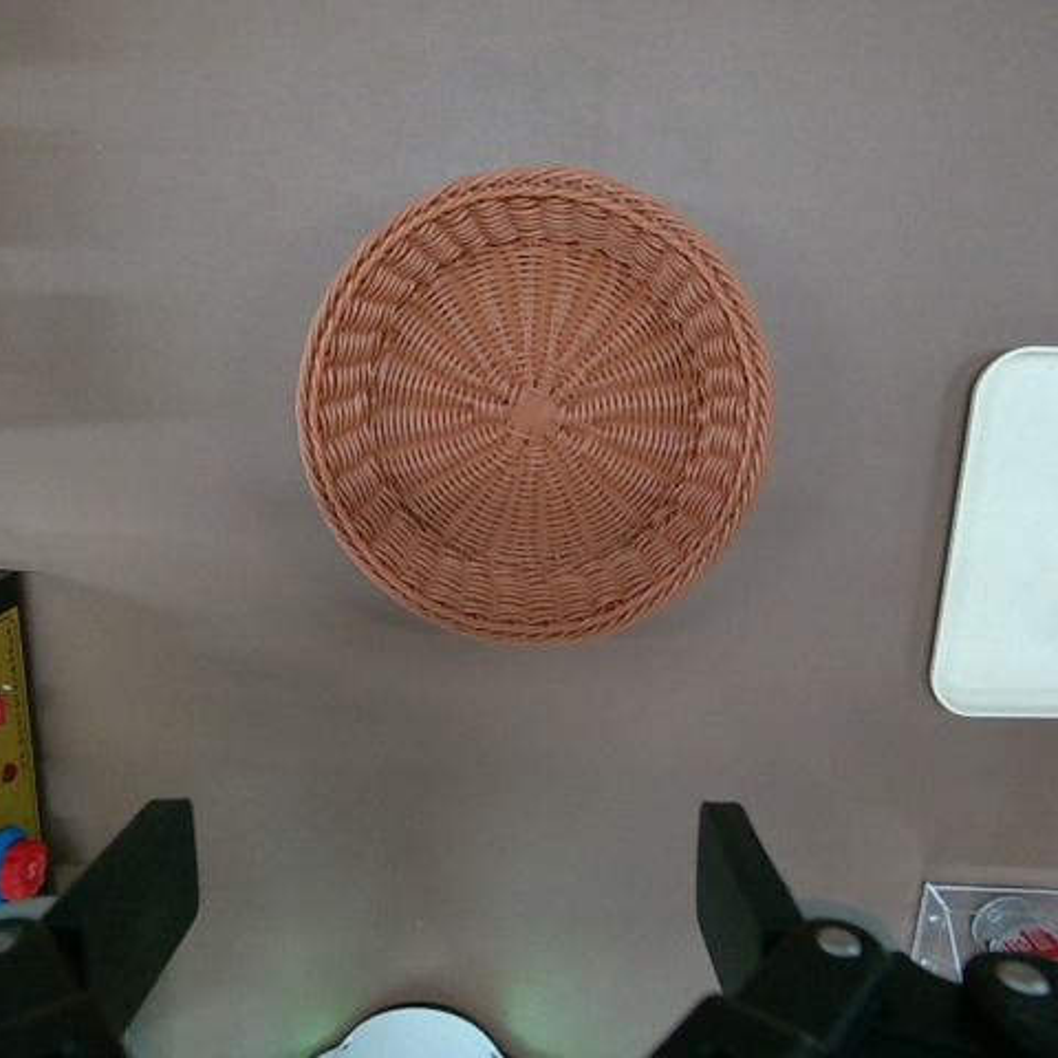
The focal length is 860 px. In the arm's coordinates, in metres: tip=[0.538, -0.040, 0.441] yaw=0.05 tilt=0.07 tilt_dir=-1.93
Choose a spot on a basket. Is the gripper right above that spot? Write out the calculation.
Basket: pixel (534, 408)
Spot straight below the gripper: (512, 472)
Error right in the image ≈ 0.015 m
Error up in the image ≈ 0.042 m
Image right, in the arm's axes = (cos(yaw), sin(yaw)) = (cos(0.05), sin(0.05)) = (0.999, 0.050)
Image up, in the arm's axes = (-sin(yaw), cos(yaw)) = (-0.050, 0.999)
Move = error right × image right + error up × image up = 0.015 × (0.999, 0.050) + 0.042 × (-0.050, 0.999) = (0.013, 0.043) m
Goal = tip + move = (0.538, -0.040) + (0.013, 0.043) = (0.551, 0.003) m
Length of the move = √(0.013² + 0.043²) = 0.045 m
Lined up (within 0.02 m)? 0.045 ≥ 0.02, so no
